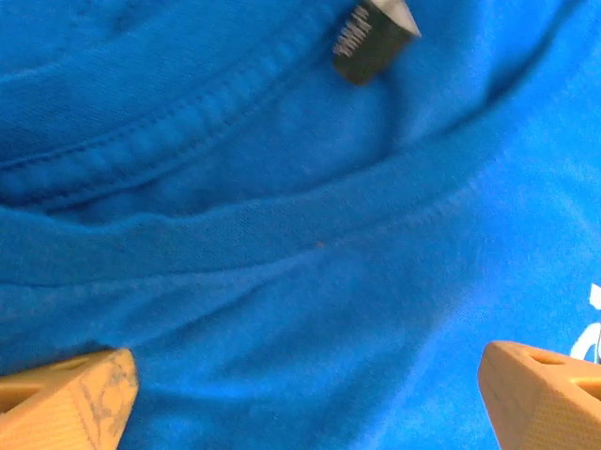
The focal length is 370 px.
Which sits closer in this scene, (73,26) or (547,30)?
(73,26)

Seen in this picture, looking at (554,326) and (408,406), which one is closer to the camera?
(408,406)

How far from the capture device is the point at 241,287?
8.6 centimetres

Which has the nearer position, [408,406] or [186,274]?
[186,274]

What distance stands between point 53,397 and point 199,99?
6.4cm

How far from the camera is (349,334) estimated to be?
0.10m

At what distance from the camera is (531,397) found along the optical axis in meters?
0.07

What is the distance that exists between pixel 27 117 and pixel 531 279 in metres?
0.14

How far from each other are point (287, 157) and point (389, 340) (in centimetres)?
5.5

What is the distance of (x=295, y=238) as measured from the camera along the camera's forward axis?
0.09 metres

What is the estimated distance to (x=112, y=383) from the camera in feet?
0.28

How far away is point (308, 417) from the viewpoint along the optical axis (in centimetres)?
9.7

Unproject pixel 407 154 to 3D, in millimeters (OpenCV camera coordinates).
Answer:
(29, -18, 95)

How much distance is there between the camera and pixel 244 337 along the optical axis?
0.09 m

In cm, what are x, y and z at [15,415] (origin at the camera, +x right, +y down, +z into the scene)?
(-4.7, 3.2, 6.1)

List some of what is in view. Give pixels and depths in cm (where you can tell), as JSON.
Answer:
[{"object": "black label", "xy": [372, 39]}, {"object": "blue cloth", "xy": [282, 280], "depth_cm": 9.1}]

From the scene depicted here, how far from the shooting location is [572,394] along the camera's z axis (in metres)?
0.06

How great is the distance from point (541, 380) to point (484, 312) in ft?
0.14
